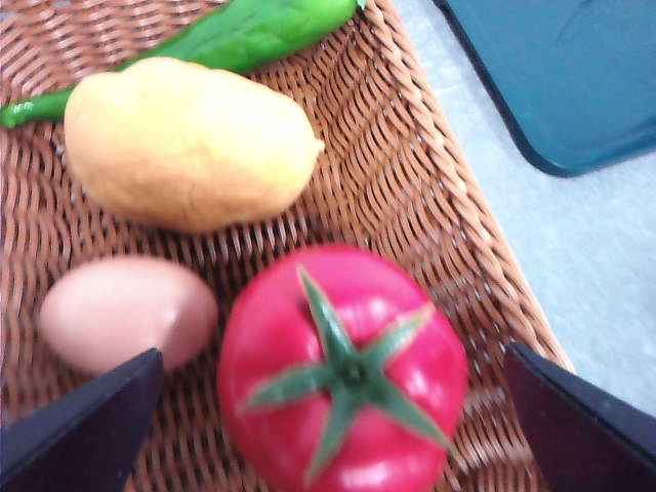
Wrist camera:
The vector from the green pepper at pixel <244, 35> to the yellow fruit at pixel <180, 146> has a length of 2.8 inches.
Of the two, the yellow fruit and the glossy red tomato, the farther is the yellow fruit.
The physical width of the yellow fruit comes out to 2.4 inches.
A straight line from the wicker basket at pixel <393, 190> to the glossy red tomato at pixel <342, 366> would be 3.7 inches long.
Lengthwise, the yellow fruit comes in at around 3.7 inches.
